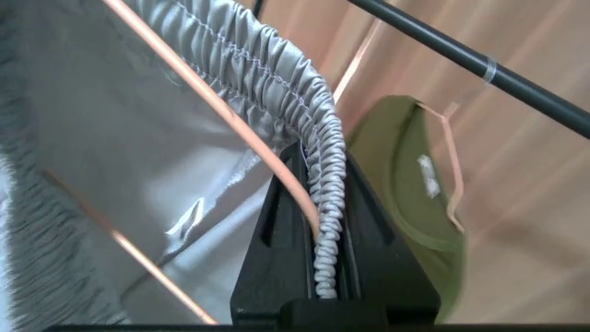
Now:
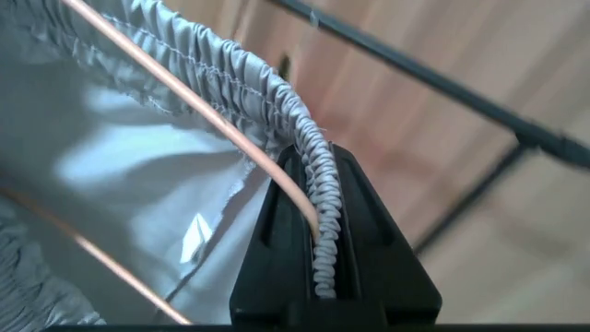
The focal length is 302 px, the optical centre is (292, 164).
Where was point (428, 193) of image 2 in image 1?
[559, 287]
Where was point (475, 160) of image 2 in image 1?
out of view
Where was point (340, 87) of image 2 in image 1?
[465, 146]
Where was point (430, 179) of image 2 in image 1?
[567, 272]
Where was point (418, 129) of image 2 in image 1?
[562, 210]
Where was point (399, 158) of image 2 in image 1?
[526, 238]
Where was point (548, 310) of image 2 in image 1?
out of view
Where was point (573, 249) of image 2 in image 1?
out of view
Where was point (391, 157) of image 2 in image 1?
[514, 234]
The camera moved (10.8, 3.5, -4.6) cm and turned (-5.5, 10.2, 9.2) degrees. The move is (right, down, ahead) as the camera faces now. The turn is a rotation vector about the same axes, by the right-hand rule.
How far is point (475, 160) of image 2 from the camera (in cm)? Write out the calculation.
Match in image 1: out of view, so can't triangulate
Depth ~ 65.3 cm
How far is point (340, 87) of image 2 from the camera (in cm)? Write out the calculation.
Match in image 1: (465, 146)
Lens distortion: small
Corrected for the turn = (465, 146) rotated by (5.5, -10.2, -9.2) degrees = (395, 98)
Disparity in x = 395 - 340 = 55 px
Pixels from centre = 395 - 292 = 103 px
Depth = (focal length * move right - pixels from centre * move ahead) / disparity = (302 * 10.8 - 103 * (-4.6)) / 55 = (3261.6 - (-473.8)) / 55 = 3735.4 / 55 = 67.9 cm
